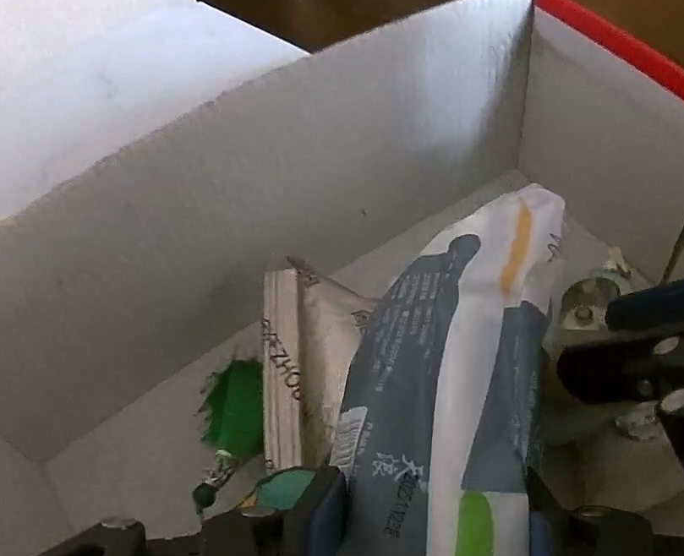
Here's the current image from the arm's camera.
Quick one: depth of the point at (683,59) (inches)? Maybe 16.3 in.
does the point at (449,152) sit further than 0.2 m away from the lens Yes
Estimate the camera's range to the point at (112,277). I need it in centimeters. Approximately 21.5 cm.
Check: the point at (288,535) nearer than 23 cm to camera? Yes
